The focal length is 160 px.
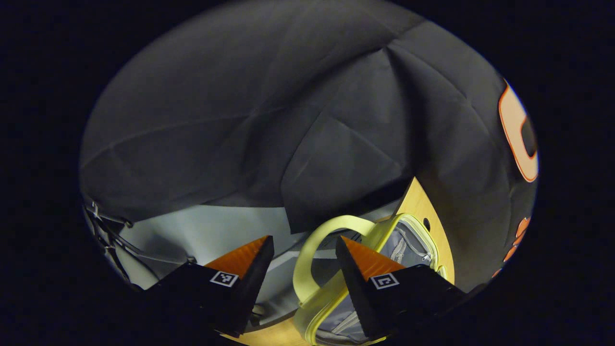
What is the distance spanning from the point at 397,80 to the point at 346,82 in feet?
0.606

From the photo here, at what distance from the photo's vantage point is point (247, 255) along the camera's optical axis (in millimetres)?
104

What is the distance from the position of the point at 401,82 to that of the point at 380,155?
33.2 centimetres

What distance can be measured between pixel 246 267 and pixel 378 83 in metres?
0.558

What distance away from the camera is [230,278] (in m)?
0.064

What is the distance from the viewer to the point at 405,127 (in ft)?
1.495

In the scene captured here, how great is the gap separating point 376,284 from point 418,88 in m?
0.570

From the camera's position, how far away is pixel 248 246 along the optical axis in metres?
0.119

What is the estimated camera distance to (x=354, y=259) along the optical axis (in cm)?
10.4

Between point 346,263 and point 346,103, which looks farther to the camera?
point 346,103

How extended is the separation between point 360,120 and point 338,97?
13.8 centimetres

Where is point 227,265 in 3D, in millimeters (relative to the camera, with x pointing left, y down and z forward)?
(59, 76, 85)

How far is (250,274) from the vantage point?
79mm

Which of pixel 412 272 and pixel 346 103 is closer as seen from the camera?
pixel 412 272

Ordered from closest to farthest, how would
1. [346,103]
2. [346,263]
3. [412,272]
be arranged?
[412,272], [346,263], [346,103]

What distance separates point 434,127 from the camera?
0.367 m

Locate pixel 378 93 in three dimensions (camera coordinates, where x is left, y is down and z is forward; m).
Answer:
(-0.233, -0.303, 0.397)

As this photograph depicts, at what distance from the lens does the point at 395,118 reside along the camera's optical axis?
0.455 m

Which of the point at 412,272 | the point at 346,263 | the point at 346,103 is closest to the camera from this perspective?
the point at 412,272

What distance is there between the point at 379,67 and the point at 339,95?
175 mm

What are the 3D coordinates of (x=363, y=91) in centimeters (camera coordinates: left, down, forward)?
(-17.7, -30.0, 38.9)

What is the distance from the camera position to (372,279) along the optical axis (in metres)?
0.068
